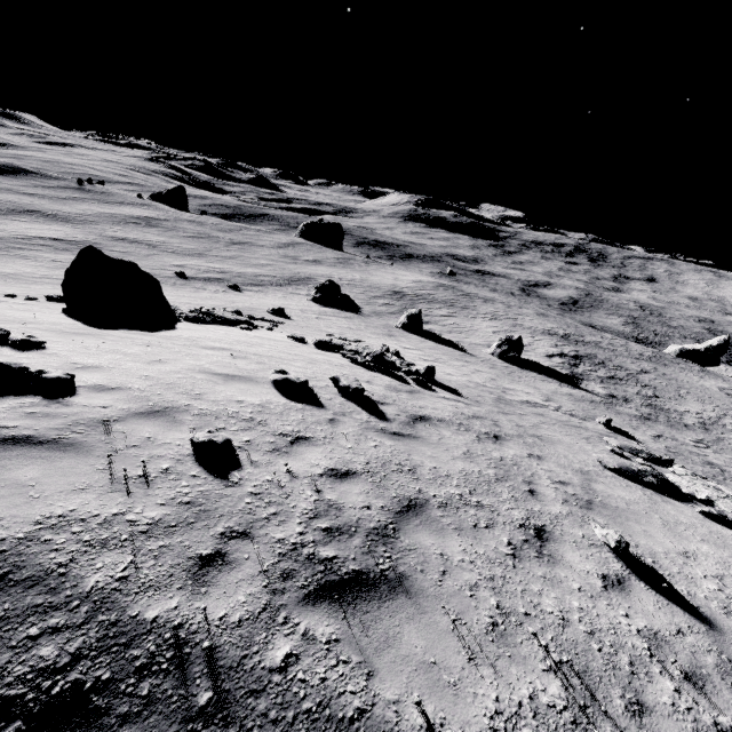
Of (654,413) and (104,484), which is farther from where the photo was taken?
(654,413)

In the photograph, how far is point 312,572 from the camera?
367cm

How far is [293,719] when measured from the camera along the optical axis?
2.53 metres

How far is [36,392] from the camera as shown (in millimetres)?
5273

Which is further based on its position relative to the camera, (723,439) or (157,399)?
(723,439)

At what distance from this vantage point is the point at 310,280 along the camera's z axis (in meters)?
50.6

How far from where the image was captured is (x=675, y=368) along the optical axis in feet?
139

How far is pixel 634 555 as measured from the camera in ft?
19.5

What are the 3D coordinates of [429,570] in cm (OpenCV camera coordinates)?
(73, 235, 421)

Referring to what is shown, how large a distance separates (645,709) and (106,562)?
503cm

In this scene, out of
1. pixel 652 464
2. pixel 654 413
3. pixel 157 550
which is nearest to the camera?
pixel 157 550

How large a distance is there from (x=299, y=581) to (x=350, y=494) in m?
1.67

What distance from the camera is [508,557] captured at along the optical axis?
4.91m

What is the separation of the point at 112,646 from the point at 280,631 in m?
1.19

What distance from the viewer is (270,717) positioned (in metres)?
2.51

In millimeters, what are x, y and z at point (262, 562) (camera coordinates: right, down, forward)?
(-1015, 1924, 3590)

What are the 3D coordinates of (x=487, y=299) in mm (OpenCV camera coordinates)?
(20322, -11163, 61062)

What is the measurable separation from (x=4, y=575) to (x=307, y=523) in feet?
8.44

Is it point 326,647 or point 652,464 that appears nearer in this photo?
point 326,647

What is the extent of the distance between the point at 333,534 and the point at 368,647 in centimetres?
129

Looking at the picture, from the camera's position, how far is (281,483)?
15.9 ft

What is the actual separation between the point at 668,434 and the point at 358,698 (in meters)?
25.9

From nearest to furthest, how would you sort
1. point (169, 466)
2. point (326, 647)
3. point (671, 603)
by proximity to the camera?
point (326, 647), point (169, 466), point (671, 603)
